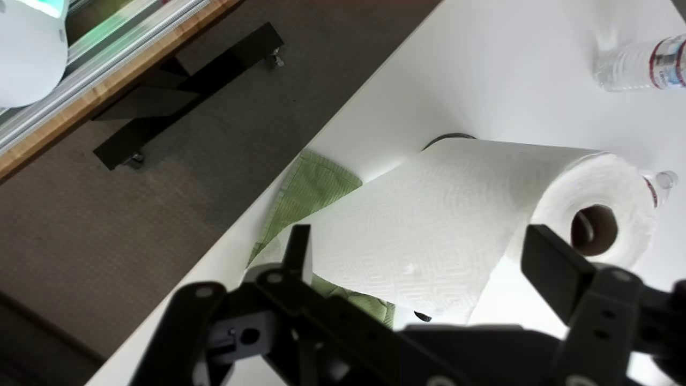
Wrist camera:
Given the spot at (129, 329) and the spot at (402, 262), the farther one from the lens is the spot at (129, 329).
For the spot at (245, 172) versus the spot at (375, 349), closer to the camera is the spot at (375, 349).
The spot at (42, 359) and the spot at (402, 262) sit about one hundred thirty-seven centimetres from each other.
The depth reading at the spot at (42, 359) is one hundred twenty-two centimetres.
